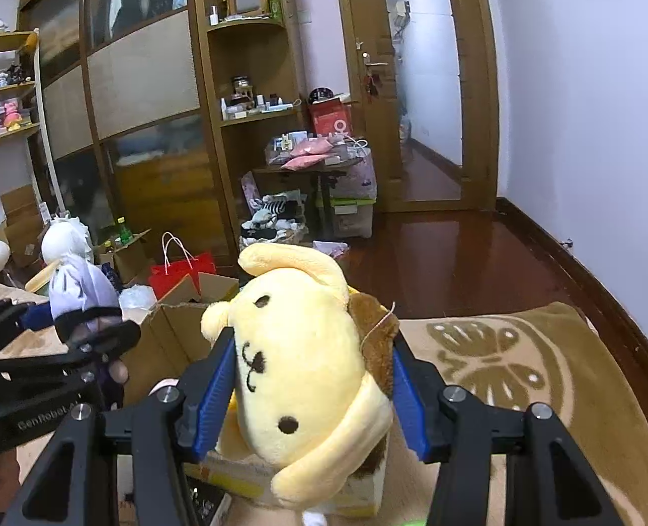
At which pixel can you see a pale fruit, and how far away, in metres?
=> I don't see the pale fruit anywhere in the frame.
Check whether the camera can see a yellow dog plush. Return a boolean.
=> true
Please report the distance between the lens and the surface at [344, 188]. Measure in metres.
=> 1.45 m
